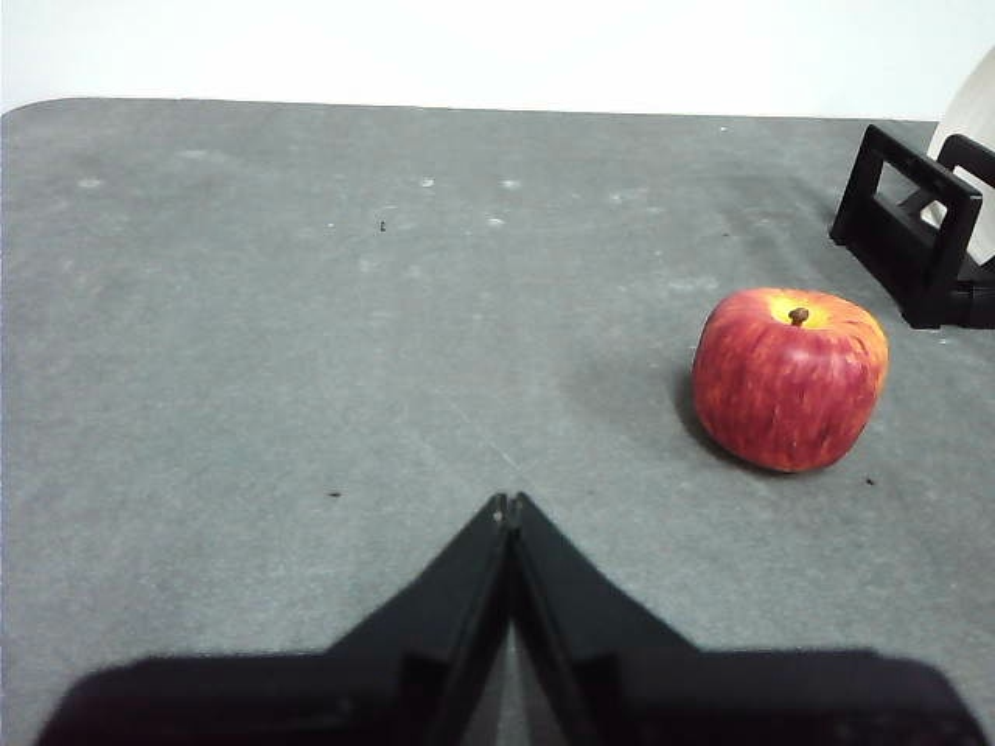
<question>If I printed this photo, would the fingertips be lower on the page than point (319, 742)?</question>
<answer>no</answer>
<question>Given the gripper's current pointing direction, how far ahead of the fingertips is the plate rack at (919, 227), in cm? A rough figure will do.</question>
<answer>30cm</answer>
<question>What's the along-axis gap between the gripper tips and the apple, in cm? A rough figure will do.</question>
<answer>13cm</answer>
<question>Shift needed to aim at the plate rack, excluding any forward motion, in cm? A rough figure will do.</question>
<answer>24cm right and 1cm up</answer>
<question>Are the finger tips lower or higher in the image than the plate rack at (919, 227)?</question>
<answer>lower</answer>
